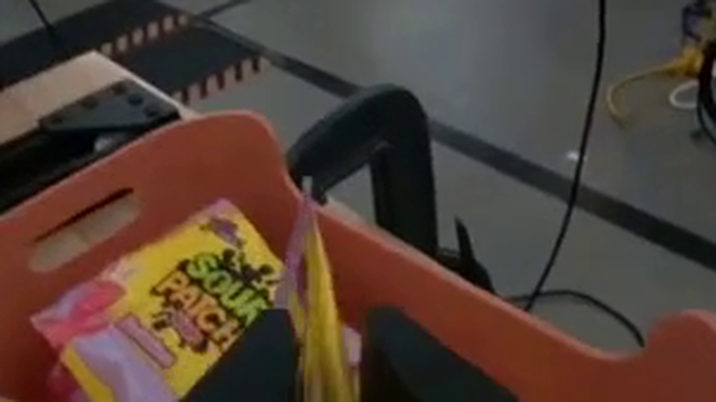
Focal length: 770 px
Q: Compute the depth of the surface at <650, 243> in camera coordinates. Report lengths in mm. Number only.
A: 1578
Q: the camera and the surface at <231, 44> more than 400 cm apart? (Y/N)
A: N
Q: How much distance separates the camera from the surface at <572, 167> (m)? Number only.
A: 1.794
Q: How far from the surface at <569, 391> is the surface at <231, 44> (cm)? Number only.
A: 238.0
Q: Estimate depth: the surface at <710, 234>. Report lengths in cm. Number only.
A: 158.1
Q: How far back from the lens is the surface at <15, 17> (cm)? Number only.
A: 302.9
